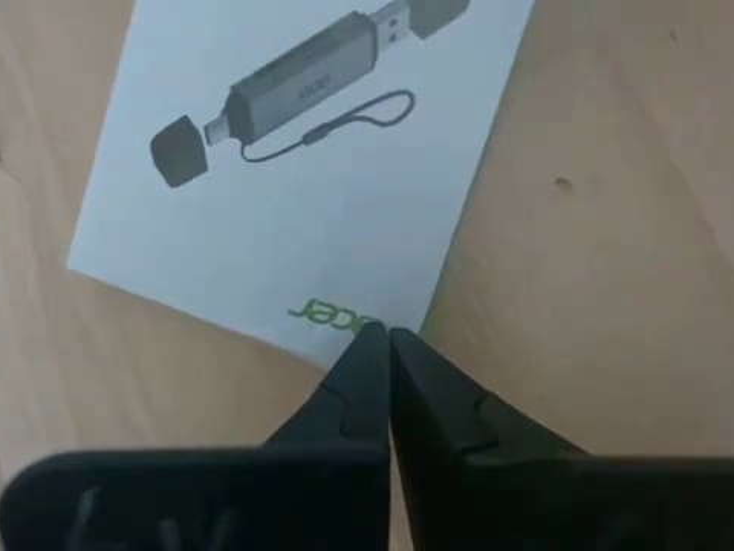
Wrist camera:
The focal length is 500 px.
Is the camera more than 20 centimetres away from the white box at 305,169?
No.
Say the depth of the surface at 675,211. (in centimetres)
Roughly 10.6 centimetres.
What's the distance from my viewpoint to the surface at 227,433, in centimetres?
Roughly 11.1 centimetres.
What is the depth value of the surface at 410,407, in centimetres?
Roughly 7.4 centimetres.
Checking: how far is the surface at 572,345 from my camera right now, in centimetres?
Roughly 10.7 centimetres.
How far is the surface at 230,410 from where the picture was taken, in centimetres?
Roughly 10.9 centimetres.
